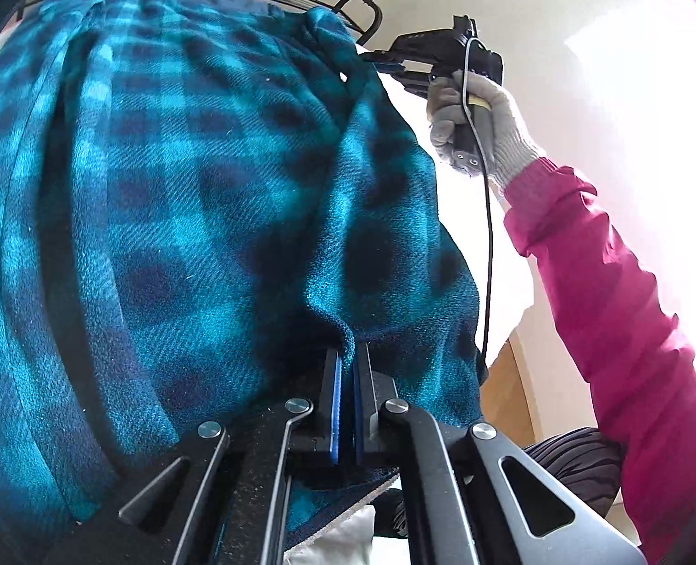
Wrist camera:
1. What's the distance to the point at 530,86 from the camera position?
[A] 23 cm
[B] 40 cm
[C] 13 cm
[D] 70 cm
D
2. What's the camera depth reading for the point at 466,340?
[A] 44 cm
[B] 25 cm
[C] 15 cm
C
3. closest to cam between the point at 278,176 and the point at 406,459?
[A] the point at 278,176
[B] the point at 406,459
B
